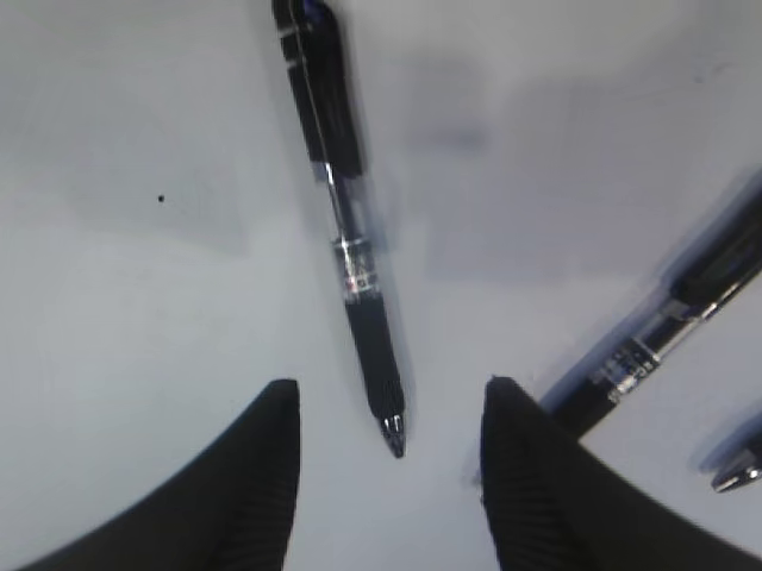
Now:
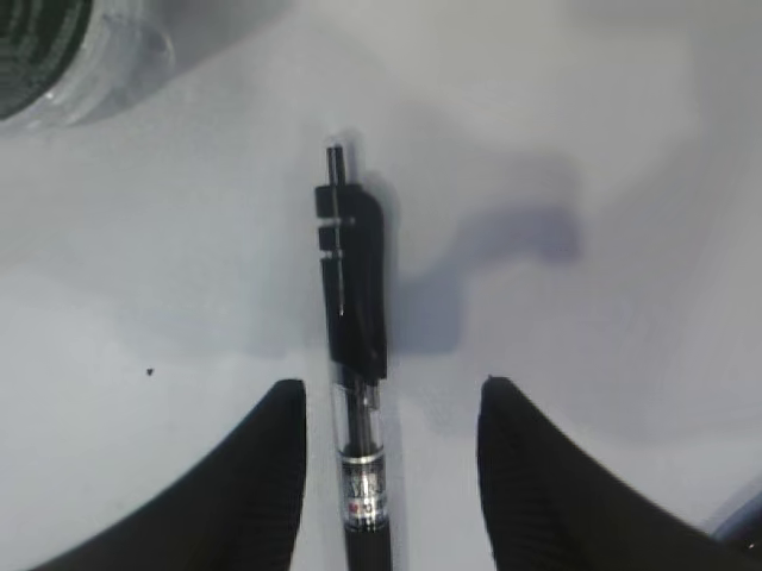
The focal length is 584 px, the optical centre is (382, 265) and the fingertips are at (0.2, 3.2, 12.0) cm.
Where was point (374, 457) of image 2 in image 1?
[361, 240]
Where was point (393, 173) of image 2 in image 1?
out of view
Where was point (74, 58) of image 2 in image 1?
out of view
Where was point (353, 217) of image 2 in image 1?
[309, 23]
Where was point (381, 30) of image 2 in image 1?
out of view
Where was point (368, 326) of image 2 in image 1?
[339, 127]
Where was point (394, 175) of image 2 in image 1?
out of view
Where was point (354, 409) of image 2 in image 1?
[337, 201]
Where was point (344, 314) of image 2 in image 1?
[317, 115]
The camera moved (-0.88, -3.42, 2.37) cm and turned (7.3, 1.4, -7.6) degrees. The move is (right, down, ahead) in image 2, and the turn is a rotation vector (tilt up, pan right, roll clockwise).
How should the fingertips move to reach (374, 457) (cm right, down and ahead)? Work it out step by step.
In image 1: (361, 240)
Lens distortion: small
Corrected for the turn = (361, 240) rotated by (-7.3, -1.4, 7.6) degrees = (345, 311)
Shift in y = 311 - 457 = -146 px
Pixels from centre = 311 - 265 = 46 px
Depth = (focal length * move down - pixels from centre * move ahead) / shift = (584 * (-3.42) - 46 * 2.37) / (-146) = (-1997.28 - 109.02) / (-146) = -2106.3 / (-146) = 14.4 cm
Right of the camera = (x - centre x) * depth / focal length = (374 - 382) * 14.4 / 584 = -0.2 cm
Down from the camera = (y - centre y) * depth / focal length = (457 - 265) * 14.4 / 584 = 4.7 cm
From the fingertips = (right, down, depth) - fingertips = (-0.2, 4.7, 14.4) - (0.2, 3.2, 12.0) = (-0.4, 1.5, 2.4) cm
Between the fingers? no
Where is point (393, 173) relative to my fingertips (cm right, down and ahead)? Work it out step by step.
In image 1: out of view, so can't triangulate
Estimated depth: about 14.5 cm
Right of the camera = (x - centre x) * depth / focal length = (393 - 382) * 14.5 / 584 = 0.3 cm
Down from the camera = (y - centre y) * depth / focal length = (173 - 265) * 14.5 / 584 = -2.3 cm
From the fingertips = (right, down, depth) - fingertips = (0.3, -2.3, 14.5) - (0.2, 3.2, 12.0) = (0.1, -5.5, 2.5) cm
Between the fingers? no
